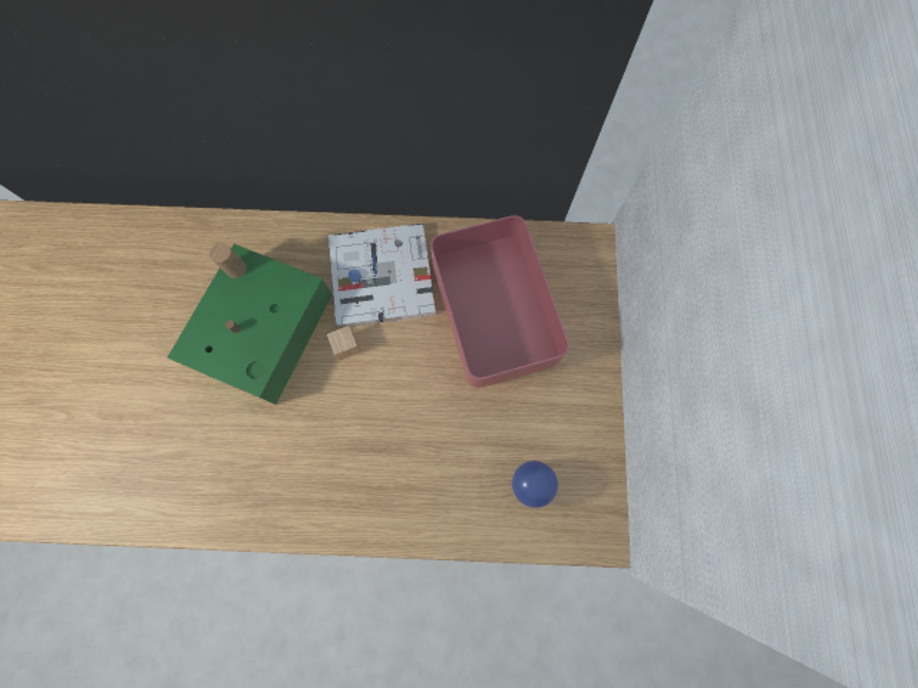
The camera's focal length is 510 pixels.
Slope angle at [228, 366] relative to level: 0 deg
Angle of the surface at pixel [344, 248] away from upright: 90 deg
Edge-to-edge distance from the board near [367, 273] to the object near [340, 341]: 1.0 centimeters
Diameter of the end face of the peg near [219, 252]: 3.1 centimeters
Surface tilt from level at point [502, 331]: 0 deg
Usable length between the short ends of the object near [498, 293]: 23.7 centimeters
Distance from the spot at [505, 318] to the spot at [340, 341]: 26.7 centimeters
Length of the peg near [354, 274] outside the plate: 0.8 centimeters
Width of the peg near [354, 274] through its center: 2.0 centimeters
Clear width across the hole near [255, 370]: 2.7 centimeters
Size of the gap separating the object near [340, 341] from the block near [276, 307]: 3.5 centimeters
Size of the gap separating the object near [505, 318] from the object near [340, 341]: 15.1 centimeters
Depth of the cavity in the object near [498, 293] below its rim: 6.7 centimeters
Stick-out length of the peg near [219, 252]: 5.7 centimeters
